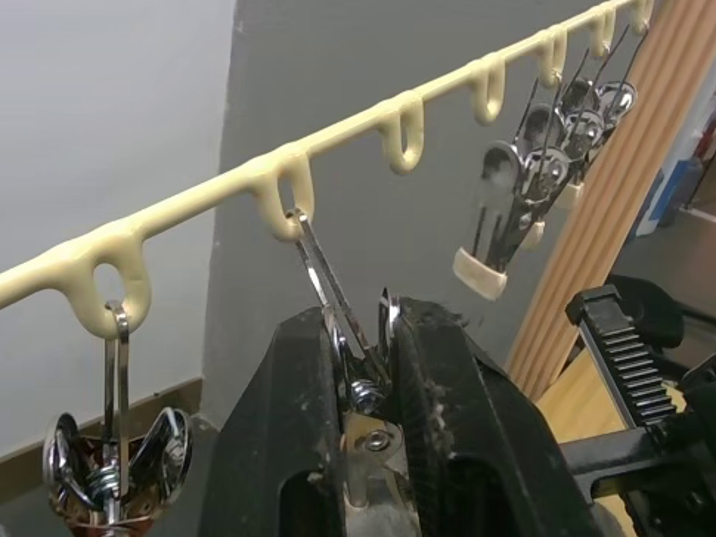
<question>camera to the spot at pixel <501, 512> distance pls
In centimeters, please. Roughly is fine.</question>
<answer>6 centimeters</answer>
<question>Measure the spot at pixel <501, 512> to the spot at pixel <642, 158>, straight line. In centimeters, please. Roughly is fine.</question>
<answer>42 centimeters</answer>
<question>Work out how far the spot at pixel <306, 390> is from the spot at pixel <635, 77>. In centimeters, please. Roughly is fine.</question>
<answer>43 centimeters</answer>
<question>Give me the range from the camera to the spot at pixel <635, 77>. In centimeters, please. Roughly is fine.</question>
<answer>42 centimeters</answer>
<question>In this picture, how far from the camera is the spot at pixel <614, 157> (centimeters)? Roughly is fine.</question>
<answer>44 centimeters</answer>
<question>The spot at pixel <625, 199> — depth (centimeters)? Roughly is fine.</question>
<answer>44 centimeters</answer>
